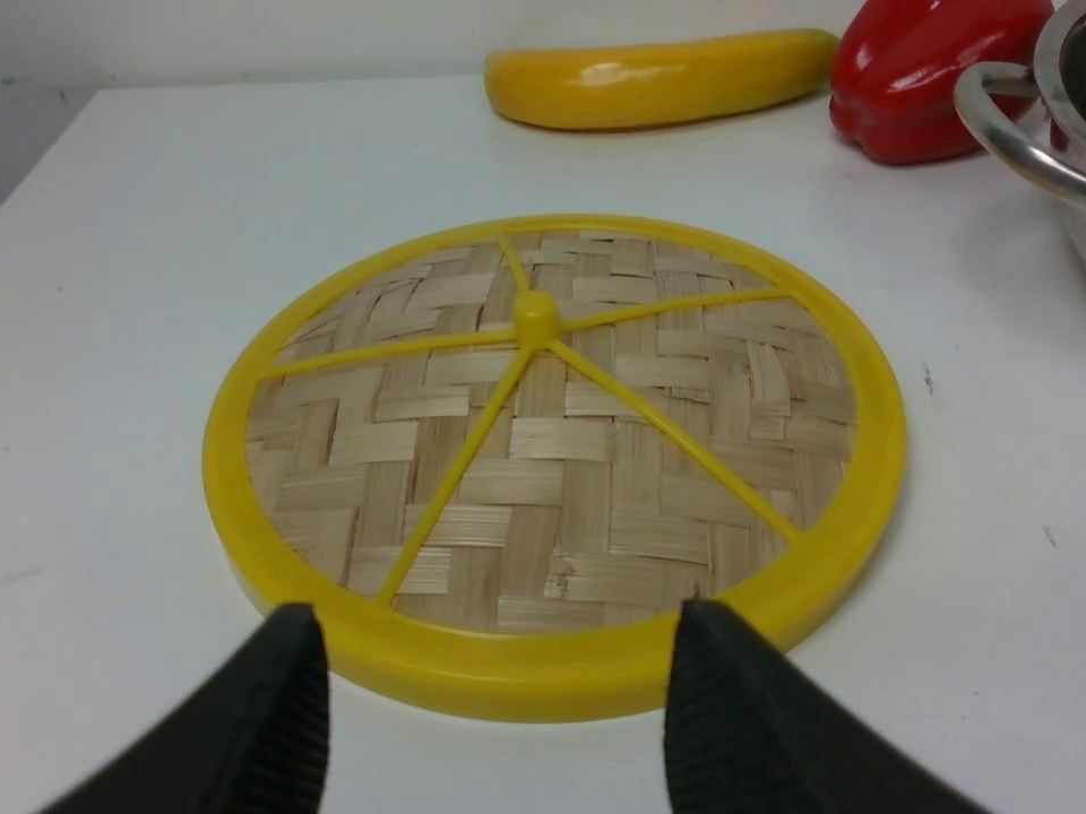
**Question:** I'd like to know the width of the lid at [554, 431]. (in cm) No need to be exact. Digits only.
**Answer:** 20

